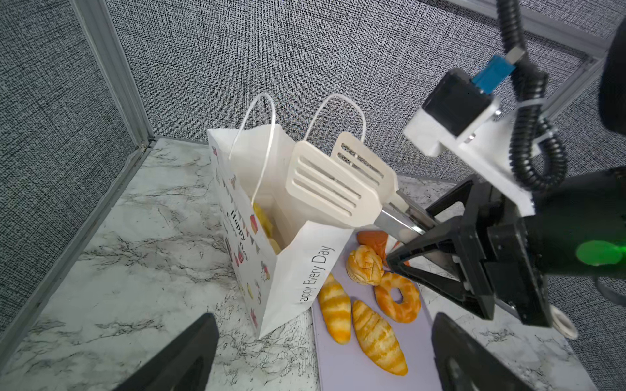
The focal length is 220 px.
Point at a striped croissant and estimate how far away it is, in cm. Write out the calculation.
Position in the image: (333, 299)
Edge pixels: (322, 313), (350, 305)
Span in pixels = sqrt((350 - 322)**2 + (313 - 305)**2) = 29 px
True span ~ 5.8 cm
Distance = focal length * true span / span in pixels = 220 * 5.8 / 29 = 44.0 cm
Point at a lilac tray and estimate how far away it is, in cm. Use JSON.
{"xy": [349, 371], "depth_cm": 39.9}
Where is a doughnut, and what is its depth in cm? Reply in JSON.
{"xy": [403, 312], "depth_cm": 46.5}
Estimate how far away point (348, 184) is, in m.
0.184
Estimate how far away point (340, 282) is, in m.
0.500
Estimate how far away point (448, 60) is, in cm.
58.8
